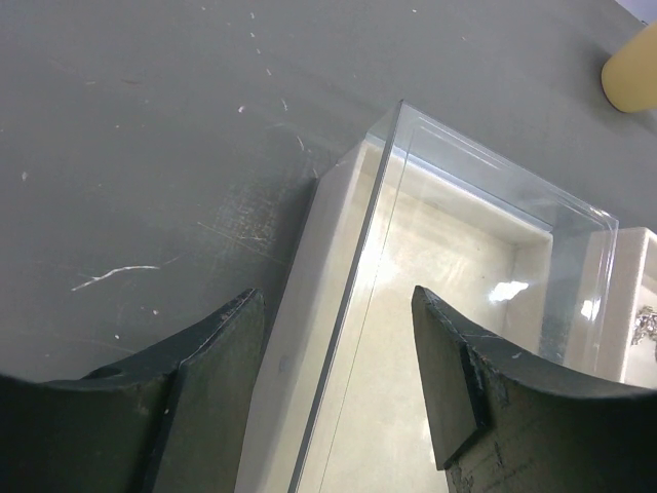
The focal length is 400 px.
Does the pale yellow cup appear on the right-hand side relative to the gripper? Write 1 for yes and 0 for no.

1

Suppose you drive the end effector forward by 700 millimetres. Would you still come up short of the pale yellow cup? Write 1 for yes and 0 for no.

0

